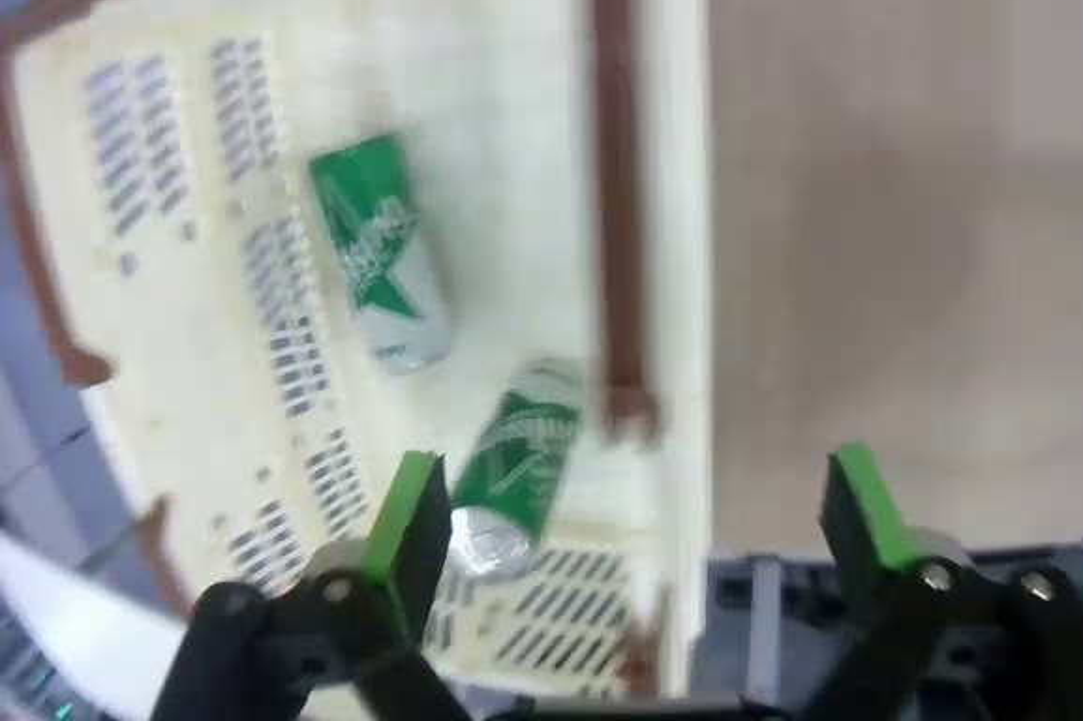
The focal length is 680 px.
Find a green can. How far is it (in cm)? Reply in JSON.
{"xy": [507, 487], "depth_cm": 30.1}
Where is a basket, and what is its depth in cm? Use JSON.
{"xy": [320, 12], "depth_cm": 34.8}
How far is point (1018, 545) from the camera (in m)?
0.386
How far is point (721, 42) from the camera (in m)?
0.315
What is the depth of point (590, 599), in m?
0.388
